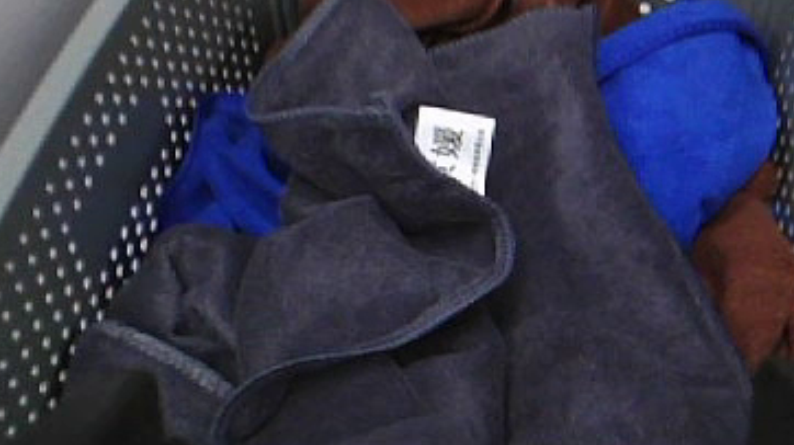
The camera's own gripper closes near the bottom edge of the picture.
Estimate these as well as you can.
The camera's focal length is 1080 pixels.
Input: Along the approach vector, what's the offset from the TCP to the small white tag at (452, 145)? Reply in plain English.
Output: Only counting the approach direction, the small white tag at (452, 145) is forward of the fingertip plane by 9 in.
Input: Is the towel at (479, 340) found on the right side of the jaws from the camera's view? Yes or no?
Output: yes
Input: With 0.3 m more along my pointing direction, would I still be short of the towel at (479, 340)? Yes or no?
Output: no
